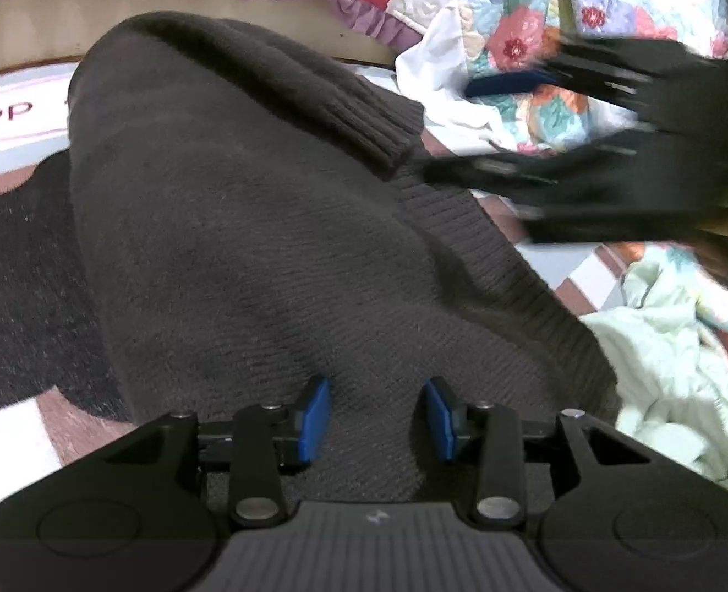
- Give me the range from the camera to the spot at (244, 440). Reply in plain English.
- Maybe 85 millimeters.
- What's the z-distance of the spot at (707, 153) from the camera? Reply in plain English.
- Depth: 101 millimeters.
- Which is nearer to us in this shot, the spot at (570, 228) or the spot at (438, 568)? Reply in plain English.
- It looks like the spot at (438, 568) is nearer.
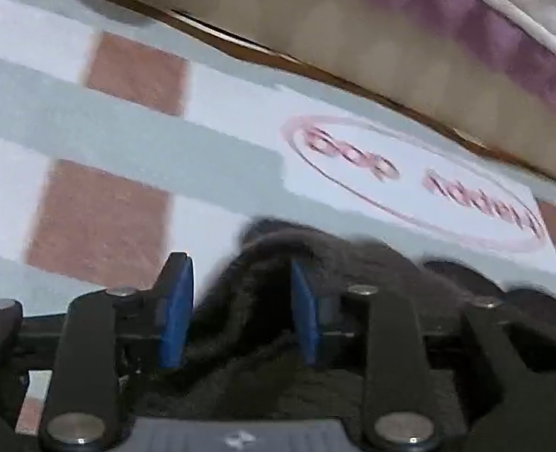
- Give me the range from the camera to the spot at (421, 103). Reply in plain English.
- Maybe 497 millimeters.
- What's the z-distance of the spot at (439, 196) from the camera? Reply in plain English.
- Depth: 442 millimeters.
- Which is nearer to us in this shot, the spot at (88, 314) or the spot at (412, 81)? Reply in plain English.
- It looks like the spot at (88, 314) is nearer.
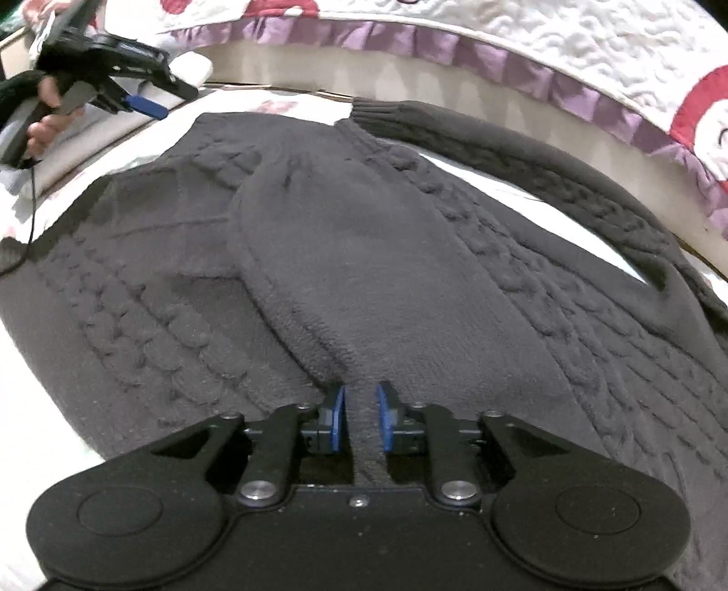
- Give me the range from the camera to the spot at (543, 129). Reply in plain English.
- Maybe 327 millimeters.
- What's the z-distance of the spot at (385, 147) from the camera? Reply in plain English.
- Depth: 271 millimeters.
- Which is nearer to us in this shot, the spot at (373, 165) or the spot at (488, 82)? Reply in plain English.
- It looks like the spot at (373, 165) is nearer.
